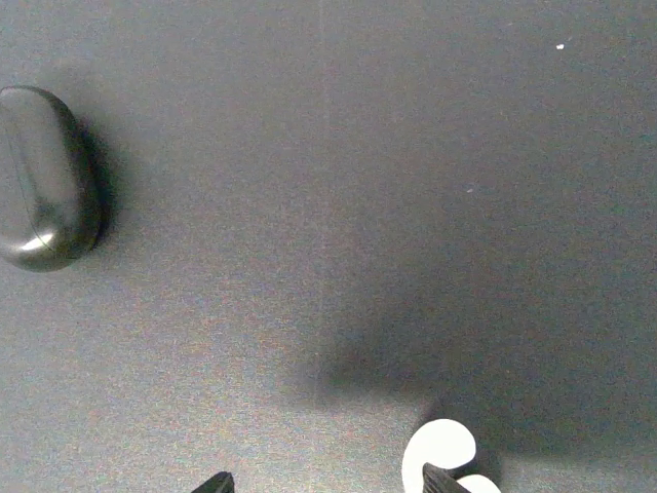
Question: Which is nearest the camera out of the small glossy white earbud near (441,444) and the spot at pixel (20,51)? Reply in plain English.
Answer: The small glossy white earbud near (441,444) is in front.

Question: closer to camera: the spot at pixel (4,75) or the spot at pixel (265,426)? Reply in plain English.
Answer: The spot at pixel (265,426) is nearer the lens.

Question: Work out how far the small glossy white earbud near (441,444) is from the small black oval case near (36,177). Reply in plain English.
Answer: About 146 millimetres, straight-line.

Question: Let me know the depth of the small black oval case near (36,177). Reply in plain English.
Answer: About 139 millimetres from the camera.

